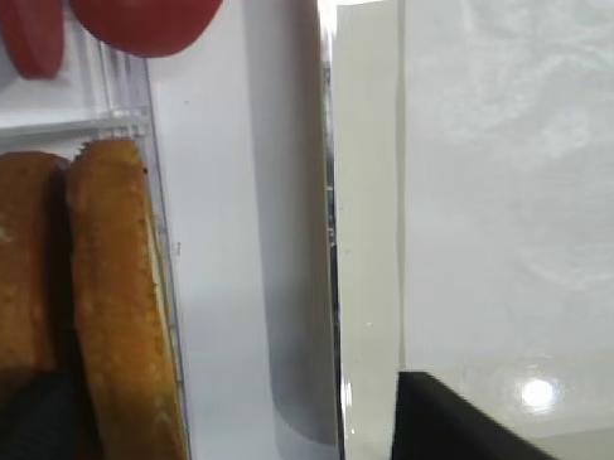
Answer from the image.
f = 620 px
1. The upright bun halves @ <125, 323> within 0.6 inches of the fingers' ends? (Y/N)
N
